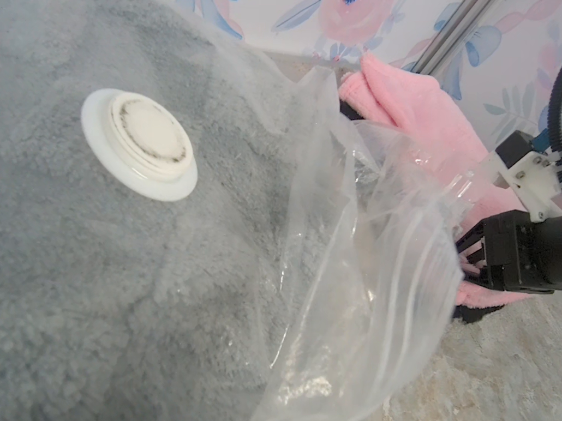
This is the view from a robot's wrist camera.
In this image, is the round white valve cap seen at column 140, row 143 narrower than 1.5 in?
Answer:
no
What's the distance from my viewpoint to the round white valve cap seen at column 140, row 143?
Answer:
approx. 15.7 cm
